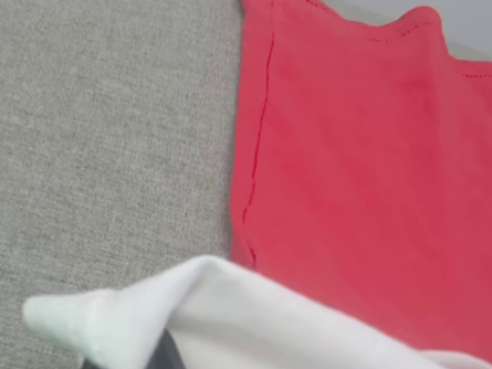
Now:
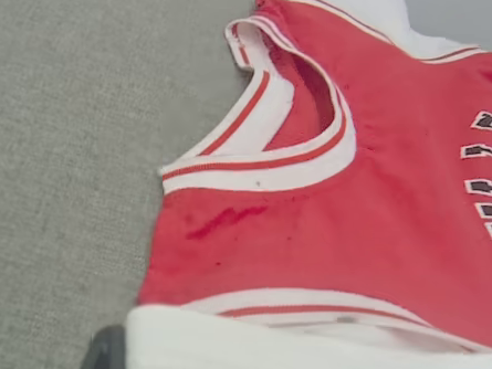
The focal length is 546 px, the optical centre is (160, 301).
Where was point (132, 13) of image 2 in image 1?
out of view
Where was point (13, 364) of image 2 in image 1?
out of view
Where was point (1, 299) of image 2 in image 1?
out of view
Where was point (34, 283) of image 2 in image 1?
out of view
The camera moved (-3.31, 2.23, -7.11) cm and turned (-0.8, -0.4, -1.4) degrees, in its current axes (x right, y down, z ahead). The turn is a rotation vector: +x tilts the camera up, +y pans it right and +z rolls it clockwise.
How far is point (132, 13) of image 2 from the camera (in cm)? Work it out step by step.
In image 1: out of view, so can't triangulate
Depth ≈ 30.5 cm
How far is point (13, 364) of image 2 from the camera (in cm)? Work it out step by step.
In image 1: out of view, so can't triangulate
Depth ≈ 17.7 cm
